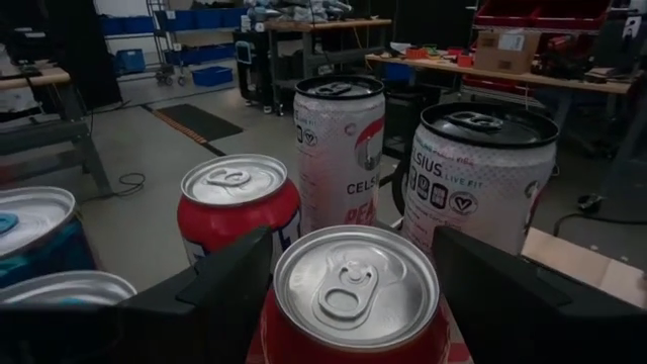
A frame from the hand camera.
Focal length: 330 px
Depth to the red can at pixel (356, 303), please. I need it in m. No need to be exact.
0.1 metres.
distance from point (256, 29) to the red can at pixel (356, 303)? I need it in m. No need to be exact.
3.7 metres.
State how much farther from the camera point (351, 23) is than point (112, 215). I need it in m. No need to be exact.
1.1 metres.
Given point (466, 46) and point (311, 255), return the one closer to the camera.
Point (311, 255).
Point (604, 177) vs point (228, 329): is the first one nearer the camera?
No.
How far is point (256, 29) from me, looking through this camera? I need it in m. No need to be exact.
3.3 metres.
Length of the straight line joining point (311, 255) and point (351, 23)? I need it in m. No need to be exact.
3.4 metres.
